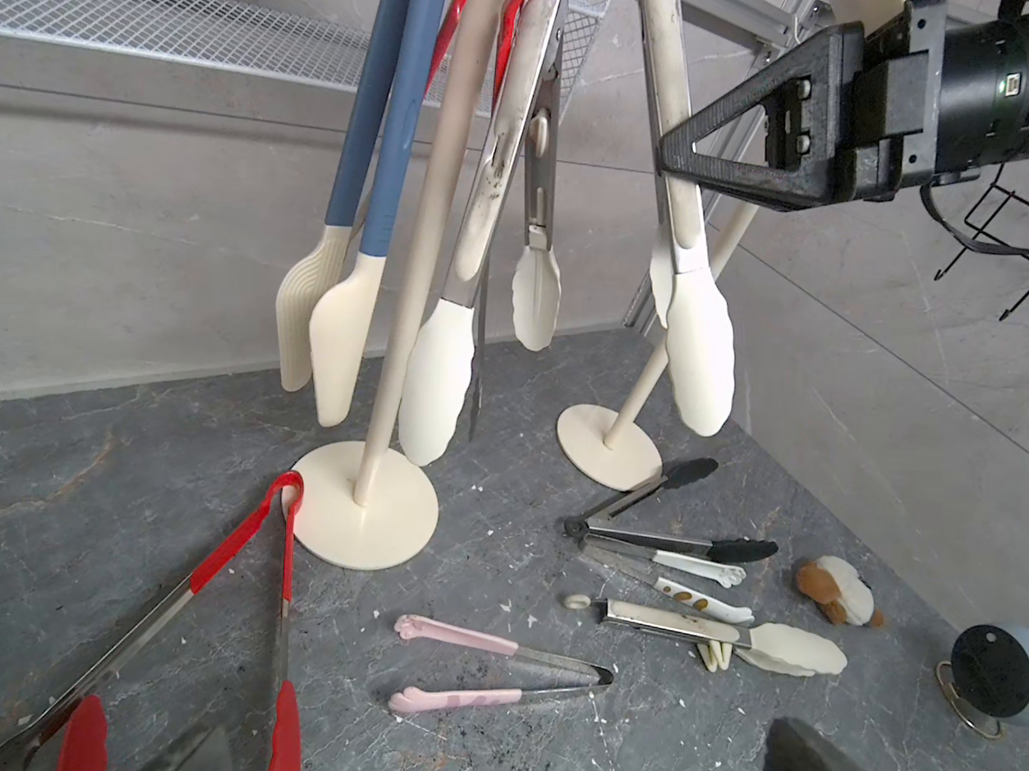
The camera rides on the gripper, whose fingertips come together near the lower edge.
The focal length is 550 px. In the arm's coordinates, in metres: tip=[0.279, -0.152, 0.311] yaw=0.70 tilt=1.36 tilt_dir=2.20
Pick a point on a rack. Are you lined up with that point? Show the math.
Rack: pixel (131, 16)
Spot straight below the gripper: below the image
Offset right in the image ≈ -0.224 m
Offset up in the image ≈ 0.358 m
Image right, in the arm's axes = (cos(yaw), sin(yaw)) = (cos(0.70), sin(0.70)) = (0.765, 0.644)
Image up, in the arm's axes = (-sin(yaw), cos(yaw)) = (-0.644, 0.765)
Move = offset right × image right + offset up × image up = -0.224 × (0.765, 0.644) + 0.358 × (-0.644, 0.765) = (-0.402, 0.130) m
Target = tip + move = (0.279, -0.152) + (-0.402, 0.130) = (-0.123, -0.022) m
Distance to move = √((-0.402)² + 0.130²) = 0.422 m
Lined up (within 0.02 m)? 0.422 ≥ 0.02, so no
